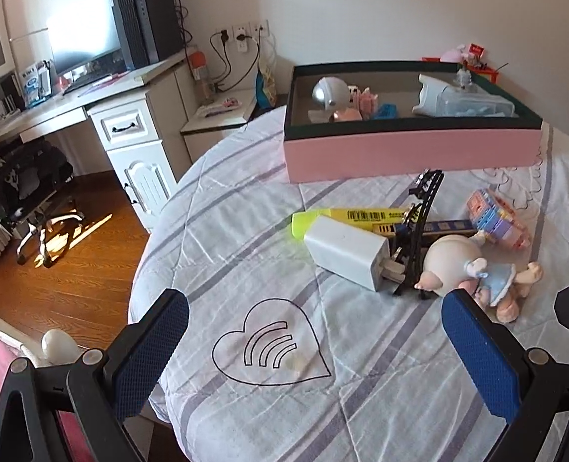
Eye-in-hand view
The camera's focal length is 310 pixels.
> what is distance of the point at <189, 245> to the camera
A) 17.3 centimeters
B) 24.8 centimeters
B
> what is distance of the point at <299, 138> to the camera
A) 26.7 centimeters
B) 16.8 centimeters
A
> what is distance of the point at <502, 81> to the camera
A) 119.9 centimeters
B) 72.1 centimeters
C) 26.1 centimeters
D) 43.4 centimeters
A
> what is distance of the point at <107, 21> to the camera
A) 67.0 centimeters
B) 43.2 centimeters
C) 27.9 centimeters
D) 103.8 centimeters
D
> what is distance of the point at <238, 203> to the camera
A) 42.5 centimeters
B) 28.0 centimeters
B
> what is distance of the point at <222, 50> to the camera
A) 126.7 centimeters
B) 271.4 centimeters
A
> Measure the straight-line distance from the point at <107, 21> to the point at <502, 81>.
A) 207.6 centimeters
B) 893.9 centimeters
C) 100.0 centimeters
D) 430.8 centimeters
A
